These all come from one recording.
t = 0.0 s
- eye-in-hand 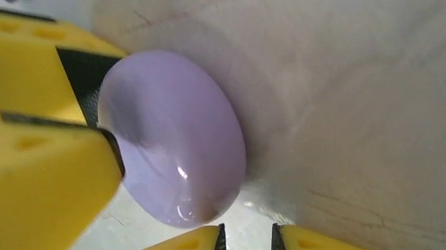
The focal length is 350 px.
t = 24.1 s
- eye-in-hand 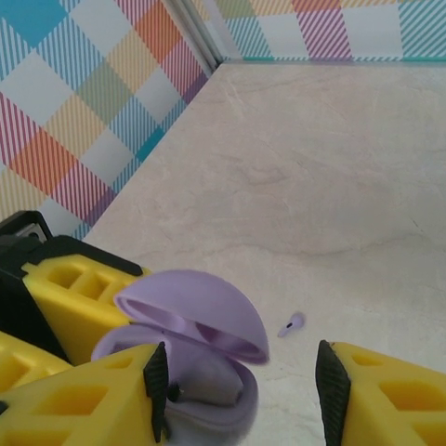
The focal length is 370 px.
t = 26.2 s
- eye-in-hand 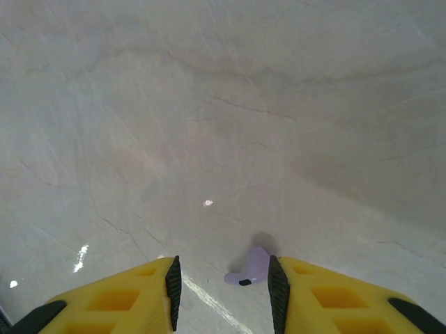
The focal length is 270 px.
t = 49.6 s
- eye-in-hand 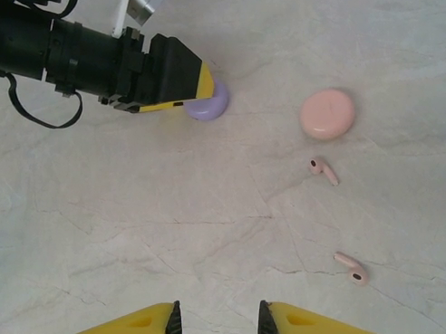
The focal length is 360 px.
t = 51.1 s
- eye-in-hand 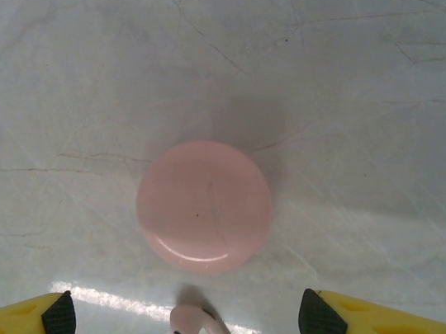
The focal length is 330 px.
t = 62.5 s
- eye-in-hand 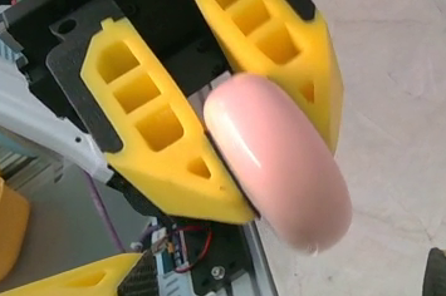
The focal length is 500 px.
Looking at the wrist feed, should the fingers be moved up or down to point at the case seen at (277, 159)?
Up
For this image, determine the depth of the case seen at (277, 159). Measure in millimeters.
108mm
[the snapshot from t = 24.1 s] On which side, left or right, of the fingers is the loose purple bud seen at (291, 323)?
Right
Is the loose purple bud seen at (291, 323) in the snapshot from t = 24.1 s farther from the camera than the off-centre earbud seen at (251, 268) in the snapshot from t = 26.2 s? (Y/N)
Y
